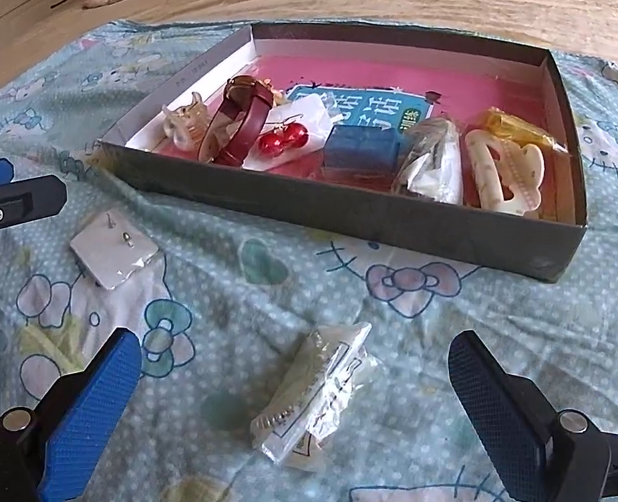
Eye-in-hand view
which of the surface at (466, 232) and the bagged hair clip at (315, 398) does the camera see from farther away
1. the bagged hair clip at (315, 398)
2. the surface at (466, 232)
2. the surface at (466, 232)
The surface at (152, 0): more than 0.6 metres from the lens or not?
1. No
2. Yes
2. Yes
